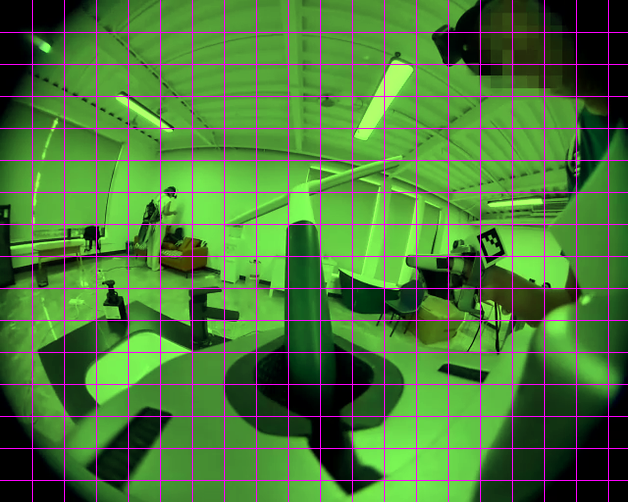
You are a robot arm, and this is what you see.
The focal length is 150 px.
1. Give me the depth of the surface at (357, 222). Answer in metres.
approximately 3.26 m
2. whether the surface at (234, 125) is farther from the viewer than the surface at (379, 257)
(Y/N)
N
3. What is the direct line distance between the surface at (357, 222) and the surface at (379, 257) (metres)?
approximately 1.00 m
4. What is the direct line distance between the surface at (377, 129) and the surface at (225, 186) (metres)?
approximately 3.19 m
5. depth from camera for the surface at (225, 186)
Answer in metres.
approximately 2.85 m
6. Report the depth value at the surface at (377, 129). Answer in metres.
approximately 1.88 m
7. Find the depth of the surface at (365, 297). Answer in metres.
approximately 2.52 m
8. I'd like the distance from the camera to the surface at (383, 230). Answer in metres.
approximately 3.28 m
